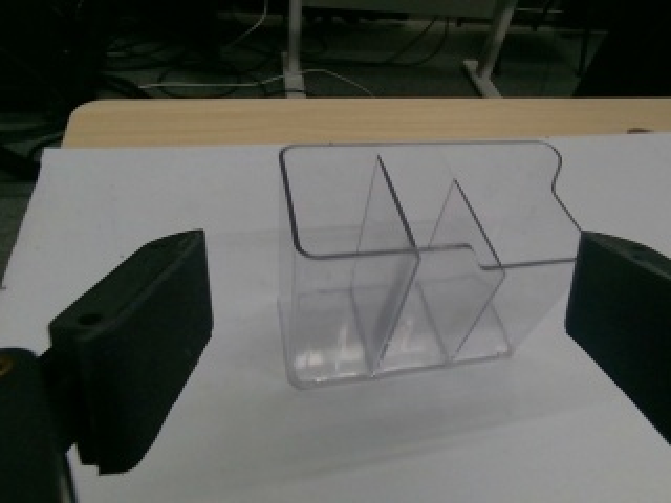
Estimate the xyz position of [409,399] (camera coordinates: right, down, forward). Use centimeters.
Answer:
(3.8, 7.5, 22.8)

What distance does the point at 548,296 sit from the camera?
0.204 meters

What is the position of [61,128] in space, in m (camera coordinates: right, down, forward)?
(-0.784, -0.353, 1.345)

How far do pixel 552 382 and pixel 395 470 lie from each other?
0.334ft

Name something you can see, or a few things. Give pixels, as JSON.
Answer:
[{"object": "clear organizer", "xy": [420, 265]}]

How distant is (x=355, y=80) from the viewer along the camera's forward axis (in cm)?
166.9

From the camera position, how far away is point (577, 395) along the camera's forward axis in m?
0.237

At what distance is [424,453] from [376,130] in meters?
0.285

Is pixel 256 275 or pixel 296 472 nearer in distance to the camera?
pixel 296 472

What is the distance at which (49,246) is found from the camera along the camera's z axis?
0.892 ft

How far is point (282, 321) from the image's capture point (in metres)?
0.251

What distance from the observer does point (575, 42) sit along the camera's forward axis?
2103 millimetres

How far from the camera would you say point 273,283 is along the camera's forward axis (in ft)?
0.879

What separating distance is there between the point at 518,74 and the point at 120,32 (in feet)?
5.126

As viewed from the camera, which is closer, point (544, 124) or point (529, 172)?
point (529, 172)

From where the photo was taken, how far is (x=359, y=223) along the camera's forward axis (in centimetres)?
22.9

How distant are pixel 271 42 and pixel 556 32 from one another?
1390 millimetres

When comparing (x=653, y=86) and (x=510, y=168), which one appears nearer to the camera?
(x=510, y=168)
